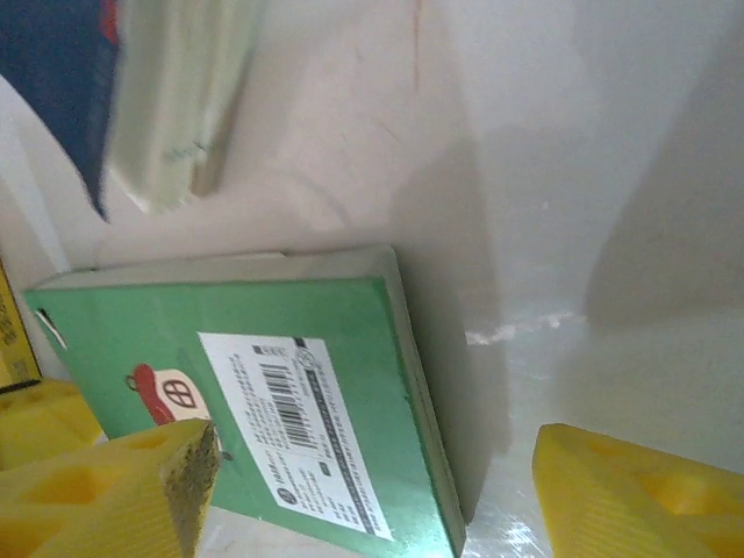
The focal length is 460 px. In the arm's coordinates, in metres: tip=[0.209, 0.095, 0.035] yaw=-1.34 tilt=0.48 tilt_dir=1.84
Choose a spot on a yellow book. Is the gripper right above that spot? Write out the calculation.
Yellow book: pixel (19, 366)
Going straight down, the gripper lands at: (391, 419)
Error right in the picture ≈ -0.205 m
Error up in the picture ≈ -0.070 m (as if seen from straight overhead; perspective puts the point's pixel above the landing spot)
Picture right, in the arm's axes = (cos(yaw), sin(yaw)) = (cos(-1.34), sin(-1.34)) = (0.229, -0.973)
Picture up, in the arm's axes = (-sin(yaw), cos(yaw)) = (0.973, 0.229)
Move = error right * picture right + error up * picture up = -0.205 * (0.229, -0.973) + (-0.070) * (0.973, 0.229) = (-0.115, 0.183) m
Target = tip + move = (0.209, 0.095) + (-0.115, 0.183) = (0.094, 0.278) m
Length of the move = sqrt((-0.115)^2 + 0.183^2) = 0.216 m
Lined up (within 0.02 m)? 0.216 >= 0.02, so no
